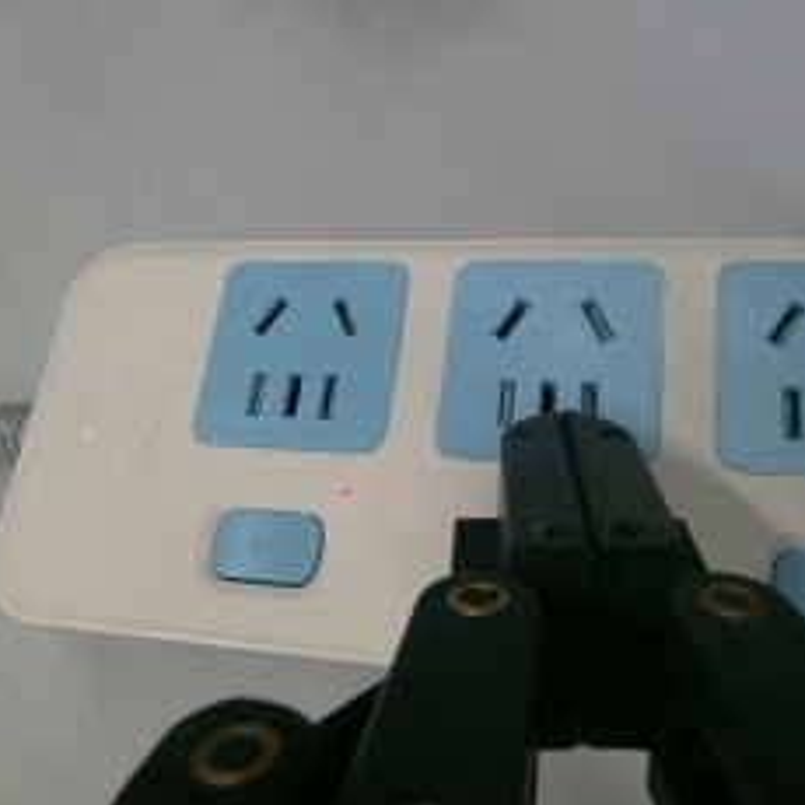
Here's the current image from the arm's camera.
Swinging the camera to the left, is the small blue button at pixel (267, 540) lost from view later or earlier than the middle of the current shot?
later
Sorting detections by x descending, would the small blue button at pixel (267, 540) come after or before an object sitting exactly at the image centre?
after
